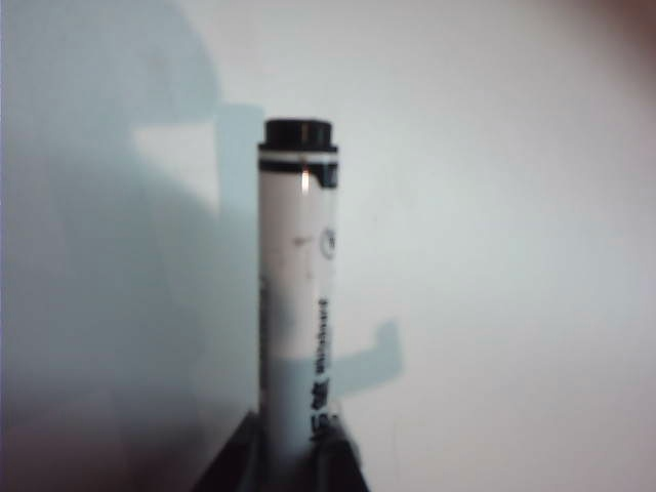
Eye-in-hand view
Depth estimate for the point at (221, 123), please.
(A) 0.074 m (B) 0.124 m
(B) 0.124 m

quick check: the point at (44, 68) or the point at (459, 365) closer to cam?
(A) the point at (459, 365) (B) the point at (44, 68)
(B) the point at (44, 68)

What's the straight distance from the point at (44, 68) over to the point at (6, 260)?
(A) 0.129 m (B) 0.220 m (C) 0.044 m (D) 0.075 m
(C) 0.044 m

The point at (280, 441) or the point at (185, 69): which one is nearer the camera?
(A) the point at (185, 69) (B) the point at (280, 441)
(B) the point at (280, 441)

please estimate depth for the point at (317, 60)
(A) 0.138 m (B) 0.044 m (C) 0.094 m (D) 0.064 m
(A) 0.138 m

